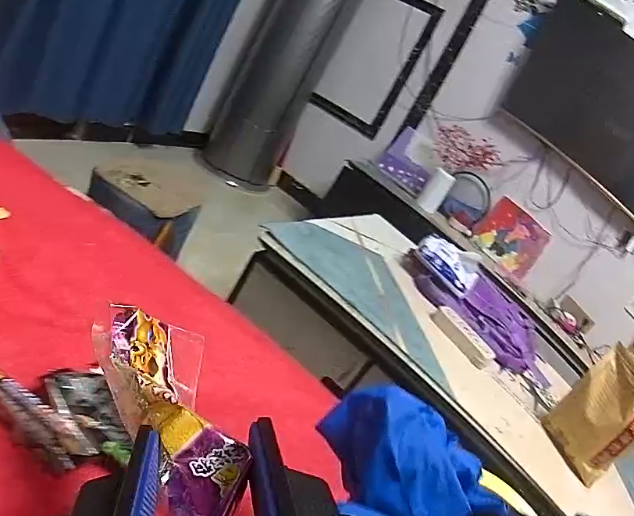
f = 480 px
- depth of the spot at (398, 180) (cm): 225
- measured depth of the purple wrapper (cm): 11
